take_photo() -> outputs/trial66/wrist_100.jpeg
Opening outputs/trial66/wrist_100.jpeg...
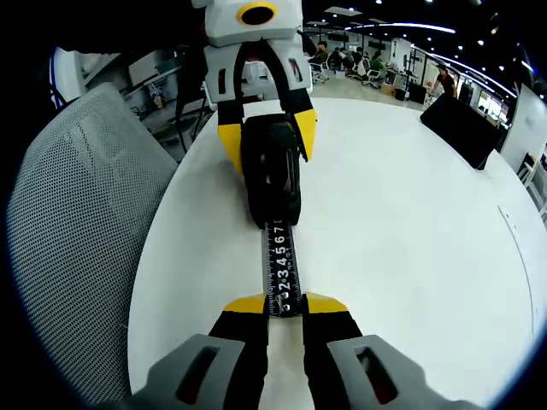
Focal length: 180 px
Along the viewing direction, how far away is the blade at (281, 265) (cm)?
13.2
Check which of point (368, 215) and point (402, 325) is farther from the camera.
point (368, 215)
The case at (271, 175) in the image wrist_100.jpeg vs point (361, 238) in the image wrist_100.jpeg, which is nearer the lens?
case at (271, 175) in the image wrist_100.jpeg
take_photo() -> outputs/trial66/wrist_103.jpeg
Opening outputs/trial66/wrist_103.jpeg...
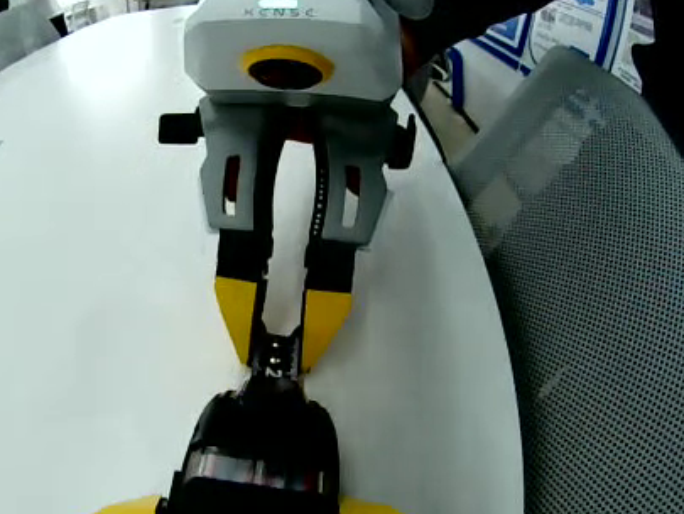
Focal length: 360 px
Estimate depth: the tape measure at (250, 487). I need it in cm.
6.9
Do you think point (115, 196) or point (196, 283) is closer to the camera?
point (196, 283)
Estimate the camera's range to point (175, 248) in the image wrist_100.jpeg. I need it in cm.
15.9
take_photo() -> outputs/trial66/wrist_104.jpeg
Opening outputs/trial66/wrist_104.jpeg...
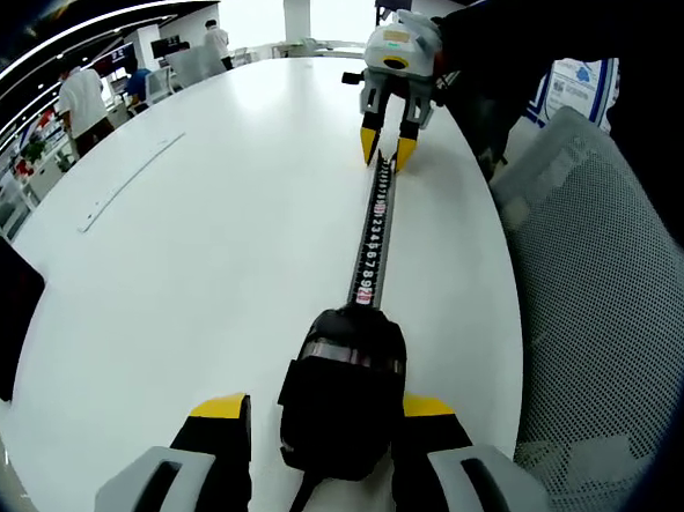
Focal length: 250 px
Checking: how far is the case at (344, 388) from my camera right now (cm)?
7.2
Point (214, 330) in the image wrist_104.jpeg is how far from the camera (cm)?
16.8
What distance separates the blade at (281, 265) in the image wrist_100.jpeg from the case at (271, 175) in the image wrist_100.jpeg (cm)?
6.7
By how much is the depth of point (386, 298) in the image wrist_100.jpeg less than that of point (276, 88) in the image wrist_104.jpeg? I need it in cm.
50.0
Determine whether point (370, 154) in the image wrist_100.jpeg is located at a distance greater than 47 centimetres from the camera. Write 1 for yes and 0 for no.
0
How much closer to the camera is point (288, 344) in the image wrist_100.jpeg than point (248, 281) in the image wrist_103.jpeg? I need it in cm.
6.1
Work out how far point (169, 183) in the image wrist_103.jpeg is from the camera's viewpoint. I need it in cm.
27.5
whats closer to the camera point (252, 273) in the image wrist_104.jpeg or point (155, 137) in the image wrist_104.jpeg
point (252, 273) in the image wrist_104.jpeg
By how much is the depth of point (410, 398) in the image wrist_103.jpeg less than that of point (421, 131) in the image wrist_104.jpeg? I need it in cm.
23.3
